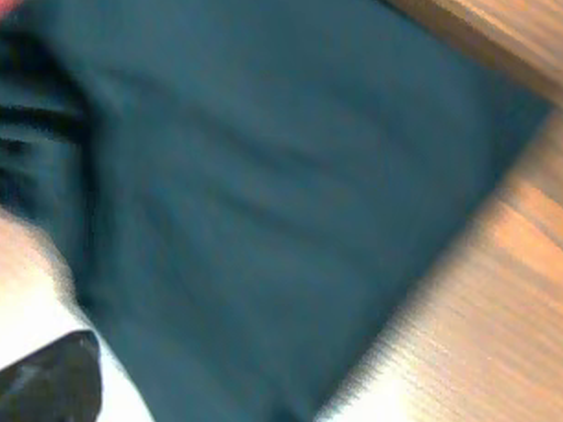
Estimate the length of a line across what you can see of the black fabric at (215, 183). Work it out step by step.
Real span ≈ 21.1 cm
Edge pixels: (4, 22), (389, 316)
Span in pixels = √((389 − 4)² + (316 − 22)²) = 484 px
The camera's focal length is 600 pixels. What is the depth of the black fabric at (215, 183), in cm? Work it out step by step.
Distance = focal length × real span / span in pixels = 600 × 21.1 / 484 = 26.2 cm
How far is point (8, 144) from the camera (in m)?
0.264
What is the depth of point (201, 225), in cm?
24.2
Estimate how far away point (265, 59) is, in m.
0.248
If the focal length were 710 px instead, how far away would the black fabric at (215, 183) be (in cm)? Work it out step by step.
Distance = focal length × real span / span in pixels = 710 × 21.1 / 484 = 31.0 cm
